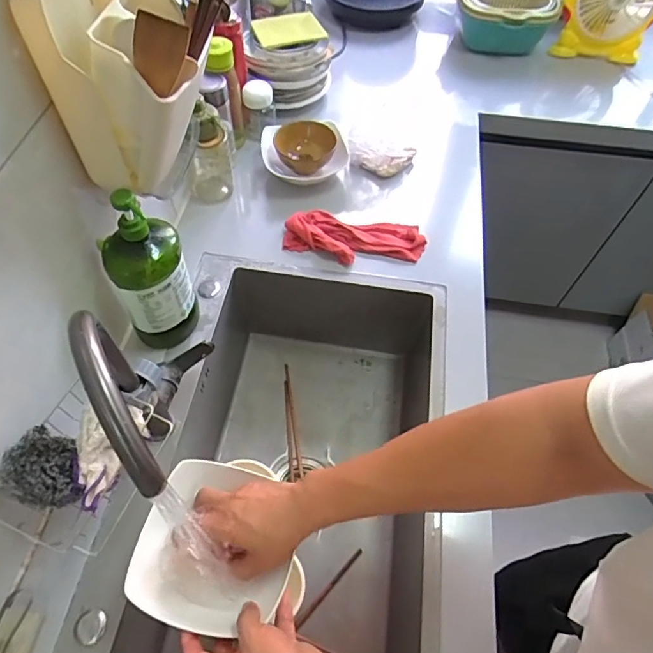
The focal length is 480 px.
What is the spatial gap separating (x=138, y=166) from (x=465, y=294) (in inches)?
37.83

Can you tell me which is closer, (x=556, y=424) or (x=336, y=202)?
(x=556, y=424)

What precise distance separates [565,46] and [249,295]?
111.5cm

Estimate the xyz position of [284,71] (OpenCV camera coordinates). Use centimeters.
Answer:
(-9.1, -54.1, 102.9)

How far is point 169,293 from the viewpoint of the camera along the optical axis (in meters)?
0.686

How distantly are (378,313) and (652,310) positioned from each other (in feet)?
3.984

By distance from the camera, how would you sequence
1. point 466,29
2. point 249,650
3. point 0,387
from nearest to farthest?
point 249,650 < point 0,387 < point 466,29

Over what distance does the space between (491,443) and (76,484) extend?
1.457 ft

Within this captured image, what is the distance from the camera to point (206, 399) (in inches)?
38.16

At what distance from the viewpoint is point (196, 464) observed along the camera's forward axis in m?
0.575

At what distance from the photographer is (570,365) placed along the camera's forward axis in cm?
180.2

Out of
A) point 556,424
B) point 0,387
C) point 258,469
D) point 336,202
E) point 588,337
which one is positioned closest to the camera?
point 556,424

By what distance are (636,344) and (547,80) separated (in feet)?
2.848

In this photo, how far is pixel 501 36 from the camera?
1.251 meters

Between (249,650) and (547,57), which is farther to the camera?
(547,57)

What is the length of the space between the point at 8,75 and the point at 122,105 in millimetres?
106

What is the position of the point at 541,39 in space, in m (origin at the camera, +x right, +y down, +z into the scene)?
(0.566, -0.758, 1.309)

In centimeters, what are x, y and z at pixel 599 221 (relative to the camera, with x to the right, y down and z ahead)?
(79.9, -30.6, 145.2)

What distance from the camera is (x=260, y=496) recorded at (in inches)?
20.18

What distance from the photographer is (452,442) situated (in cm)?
42.2

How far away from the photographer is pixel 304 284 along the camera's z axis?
0.893m

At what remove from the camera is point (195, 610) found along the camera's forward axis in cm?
50.9
